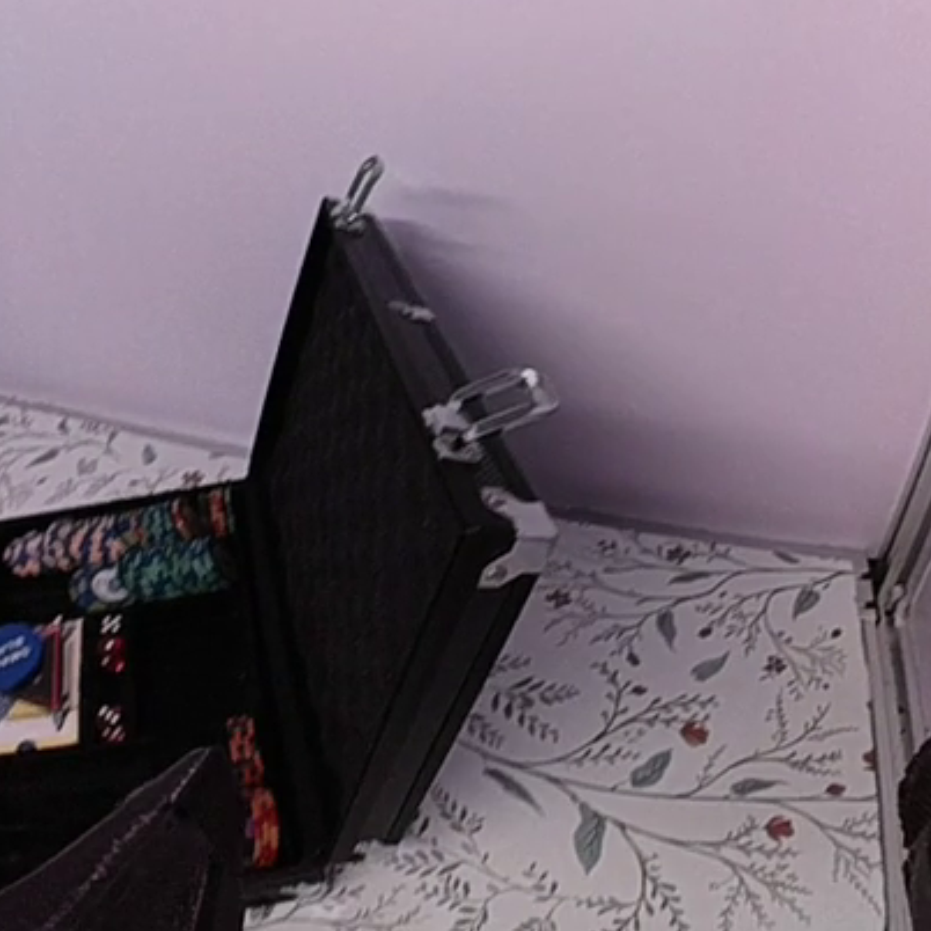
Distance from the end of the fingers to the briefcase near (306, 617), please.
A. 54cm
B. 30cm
B
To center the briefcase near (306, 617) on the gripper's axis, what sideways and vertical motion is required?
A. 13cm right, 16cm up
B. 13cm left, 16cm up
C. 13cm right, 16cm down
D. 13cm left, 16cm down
D
